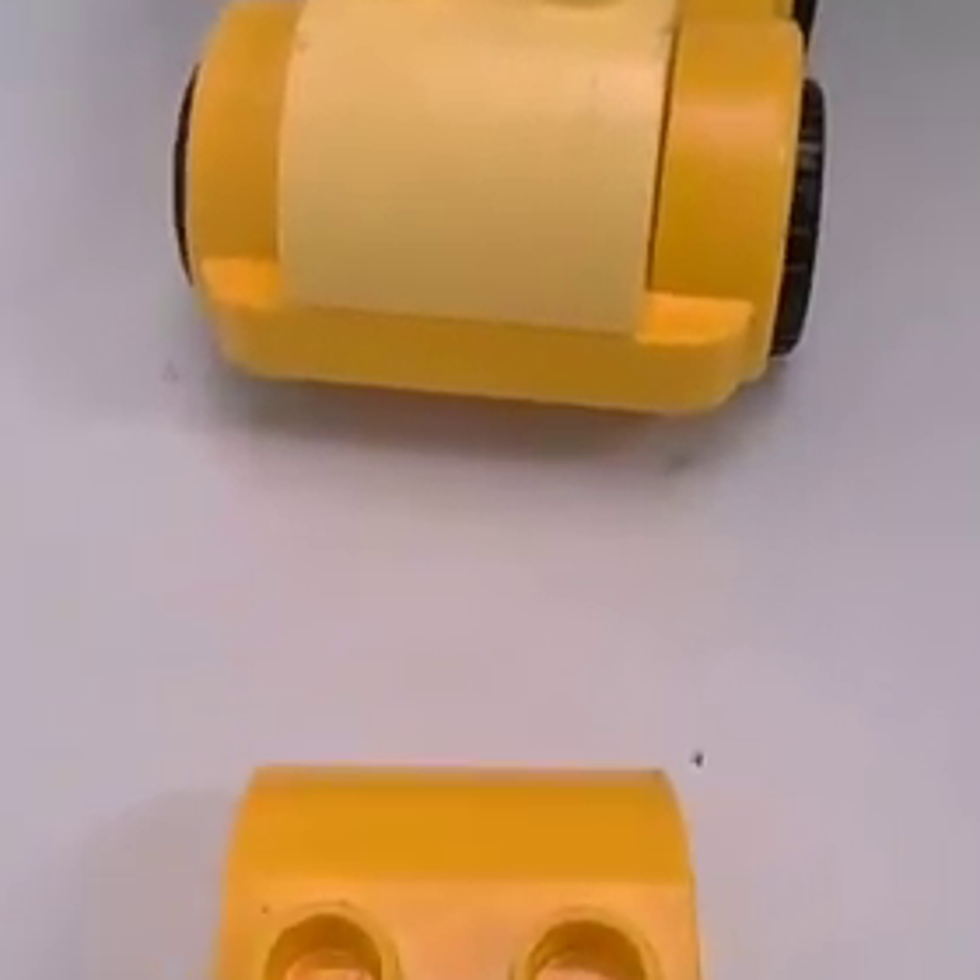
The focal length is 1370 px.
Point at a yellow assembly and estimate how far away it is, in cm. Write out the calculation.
Position in the image: (505, 162)
Endpoints: (196, 69), (812, 86)
Size in the image = √((812 - 196)² + (86 - 69)²) = 616 px
Actual size ≈ 5.6 cm
Depth = focal length × actual size / size in the image = 1370 × 5.6 / 616 = 12.5 cm
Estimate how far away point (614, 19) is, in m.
0.116
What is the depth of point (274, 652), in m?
0.129
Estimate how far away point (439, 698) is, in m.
0.125
